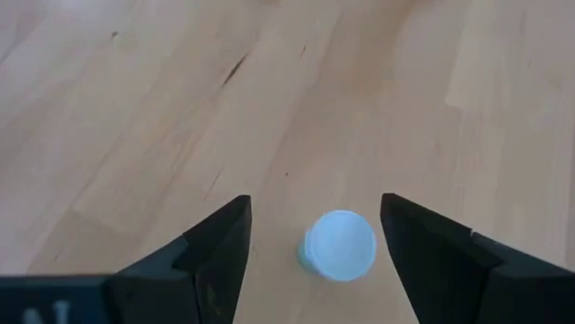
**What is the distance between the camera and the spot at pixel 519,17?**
9.8 inches

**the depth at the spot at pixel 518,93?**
8.8 inches

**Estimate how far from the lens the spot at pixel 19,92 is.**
7.5 inches

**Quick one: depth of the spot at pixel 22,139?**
7.1 inches

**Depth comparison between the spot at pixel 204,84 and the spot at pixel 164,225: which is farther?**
The spot at pixel 204,84

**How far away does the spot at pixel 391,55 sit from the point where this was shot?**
8.8 inches

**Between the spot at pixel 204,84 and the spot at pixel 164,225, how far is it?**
3.7 inches

